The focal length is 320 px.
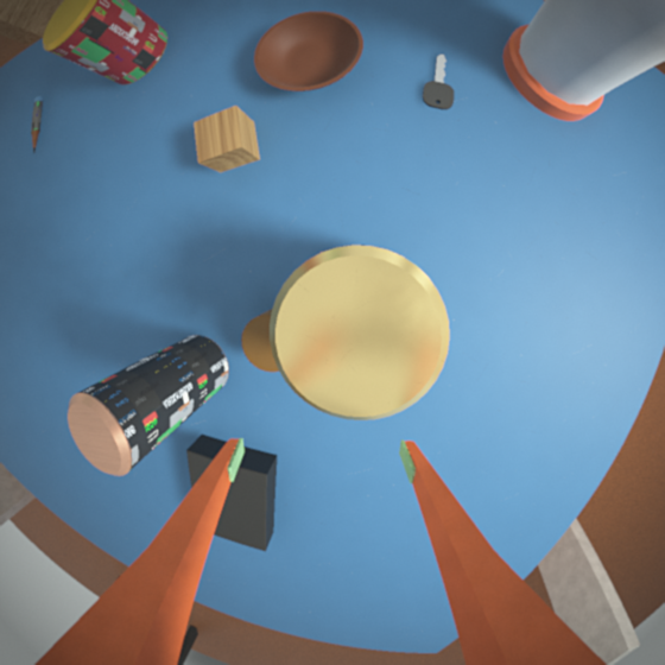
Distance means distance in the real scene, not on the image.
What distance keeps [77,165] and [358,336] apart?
35.9cm

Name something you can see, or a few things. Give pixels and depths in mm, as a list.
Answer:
- key (438, 88): 178 mm
- box (244, 494): 254 mm
- cylinder (259, 342): 217 mm
- bowl (308, 51): 182 mm
- can (359, 333): 122 mm
- cube (226, 140): 181 mm

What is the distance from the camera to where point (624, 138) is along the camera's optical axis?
157 millimetres

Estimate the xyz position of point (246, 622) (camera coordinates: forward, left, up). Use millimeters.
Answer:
(1606, 635, -2141)

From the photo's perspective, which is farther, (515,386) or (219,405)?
(219,405)

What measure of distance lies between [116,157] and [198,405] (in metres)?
0.25

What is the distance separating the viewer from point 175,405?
179 mm

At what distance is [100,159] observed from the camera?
0.23 m

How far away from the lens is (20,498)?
30.93 inches

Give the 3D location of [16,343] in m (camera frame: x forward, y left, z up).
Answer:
(0.317, 0.483, -0.017)

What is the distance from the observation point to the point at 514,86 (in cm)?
16.8

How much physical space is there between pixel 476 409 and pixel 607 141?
26.1 centimetres

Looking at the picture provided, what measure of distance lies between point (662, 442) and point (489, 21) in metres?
1.78

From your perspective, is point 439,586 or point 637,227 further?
point 439,586

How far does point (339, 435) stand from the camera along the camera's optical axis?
25.9 centimetres

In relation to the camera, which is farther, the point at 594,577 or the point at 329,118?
the point at 594,577

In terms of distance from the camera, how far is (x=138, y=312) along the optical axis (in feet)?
0.86

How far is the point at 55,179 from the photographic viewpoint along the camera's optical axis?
0.24 metres
